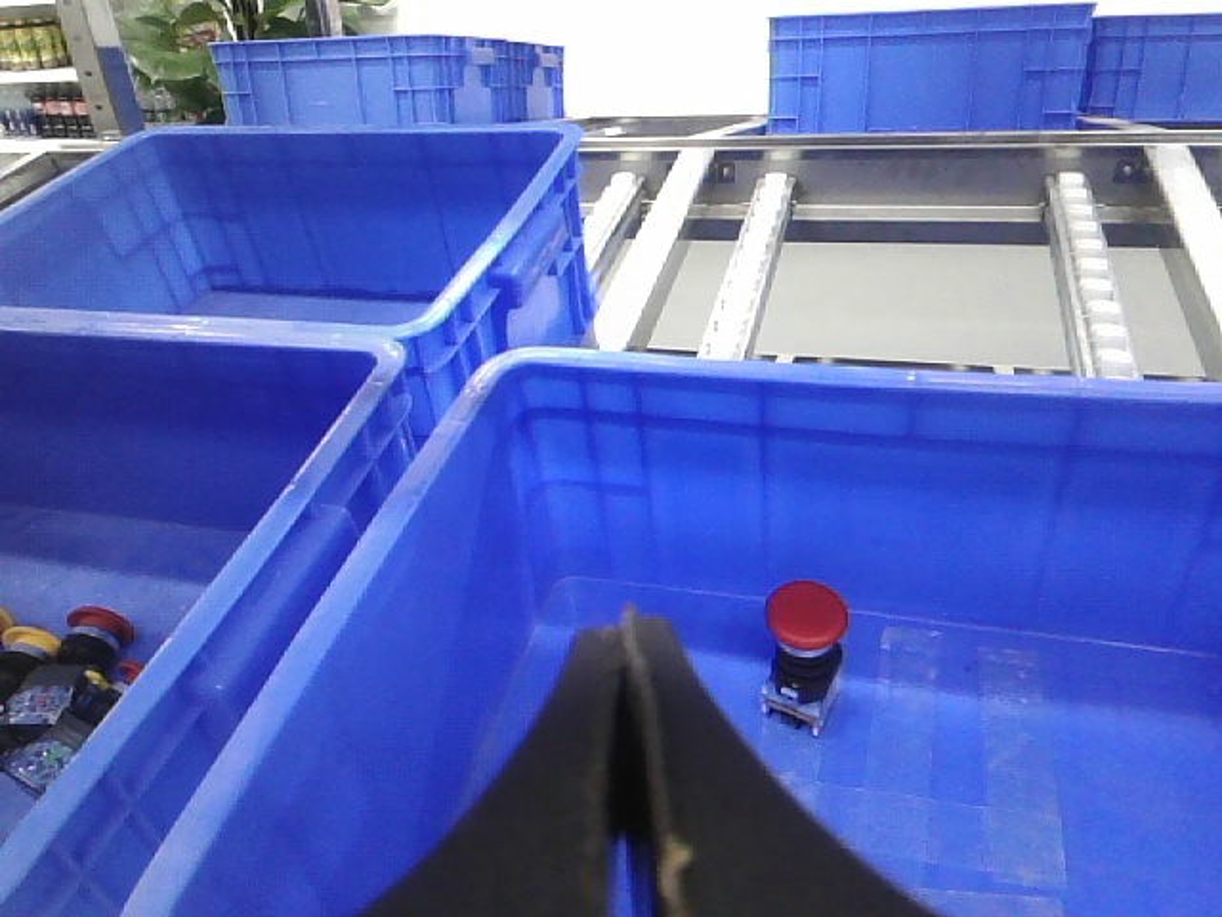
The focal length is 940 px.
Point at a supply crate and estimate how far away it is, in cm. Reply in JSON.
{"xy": [999, 67], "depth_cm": 130.6}
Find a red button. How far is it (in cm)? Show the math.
Position in the image: (808, 612)
Endpoints: (768, 616), (846, 616)
Apparent span = 846 - 768 = 78 px
Real span ≈ 3.6 cm
Distance from the camera = focal length · real span / apparent span = 940 · 3.6 / 78 = 43.4 cm
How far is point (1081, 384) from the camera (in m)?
0.420
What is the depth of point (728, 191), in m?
1.101
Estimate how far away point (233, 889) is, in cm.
30.0
